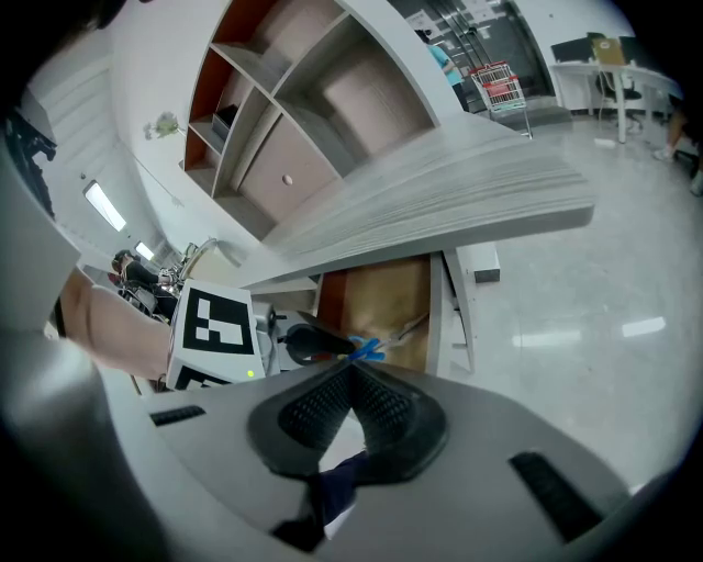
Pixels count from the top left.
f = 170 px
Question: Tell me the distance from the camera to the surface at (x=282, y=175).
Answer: 21.5in.

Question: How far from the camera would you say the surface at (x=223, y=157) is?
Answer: 14.4in.

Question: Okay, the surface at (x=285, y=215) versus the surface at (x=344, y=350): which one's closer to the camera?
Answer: The surface at (x=344, y=350).

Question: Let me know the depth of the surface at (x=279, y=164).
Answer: 20.0in.

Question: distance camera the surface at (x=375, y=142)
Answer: 14.4in.

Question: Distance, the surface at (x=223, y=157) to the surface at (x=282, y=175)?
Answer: 8.9in.

